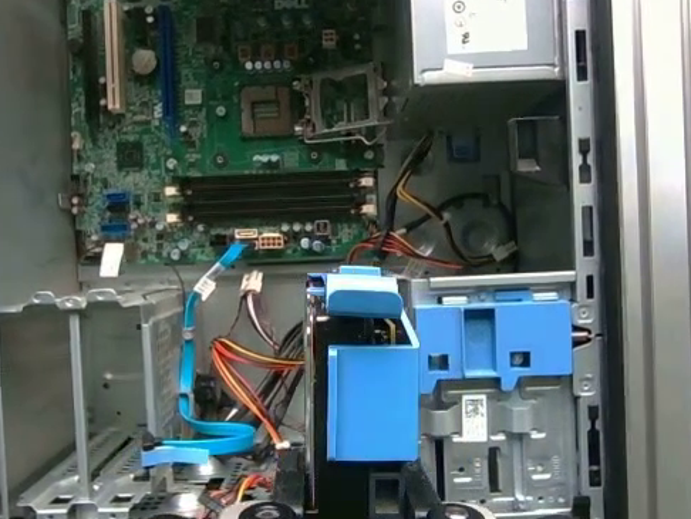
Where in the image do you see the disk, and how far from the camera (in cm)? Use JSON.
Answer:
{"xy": [368, 394], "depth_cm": 11.9}

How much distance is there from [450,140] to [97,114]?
28.3cm

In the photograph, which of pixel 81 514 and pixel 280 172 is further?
pixel 280 172

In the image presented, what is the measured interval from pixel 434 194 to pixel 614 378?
0.682 ft

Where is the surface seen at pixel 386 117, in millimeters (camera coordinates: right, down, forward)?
(30, -107, 424)

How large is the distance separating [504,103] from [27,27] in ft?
1.086

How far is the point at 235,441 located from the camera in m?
0.297

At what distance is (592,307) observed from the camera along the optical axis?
0.983 feet

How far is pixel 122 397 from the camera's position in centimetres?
45.7

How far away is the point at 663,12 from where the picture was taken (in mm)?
466

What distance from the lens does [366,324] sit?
5.06 inches

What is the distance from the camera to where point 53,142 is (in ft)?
1.354

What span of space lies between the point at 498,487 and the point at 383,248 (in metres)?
0.174

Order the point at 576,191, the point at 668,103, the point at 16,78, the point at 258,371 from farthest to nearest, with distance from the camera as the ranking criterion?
the point at 668,103 → the point at 258,371 → the point at 16,78 → the point at 576,191

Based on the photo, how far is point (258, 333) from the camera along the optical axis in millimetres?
429

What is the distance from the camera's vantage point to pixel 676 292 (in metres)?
0.470

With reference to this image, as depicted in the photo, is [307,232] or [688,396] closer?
[307,232]

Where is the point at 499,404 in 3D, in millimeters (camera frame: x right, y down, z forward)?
(82, 78, 305)
